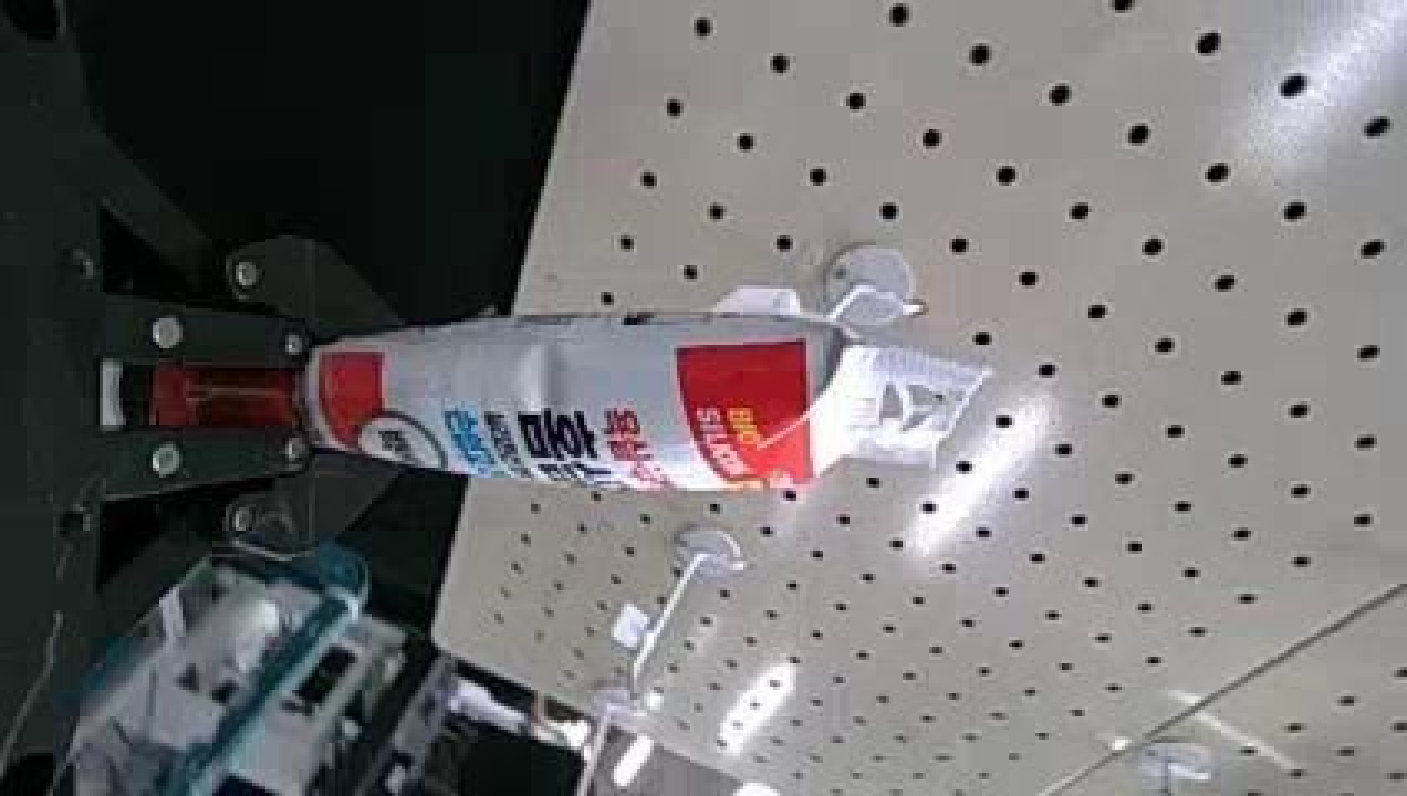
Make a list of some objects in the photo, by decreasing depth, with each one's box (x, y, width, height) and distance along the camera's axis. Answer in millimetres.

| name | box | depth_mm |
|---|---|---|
| white pegboard hook | [1135, 740, 80, 56] | 390 |
| white pegboard hook | [823, 245, 103, 80] | 276 |
| white pegboard | [435, 0, 972, 796] | 246 |

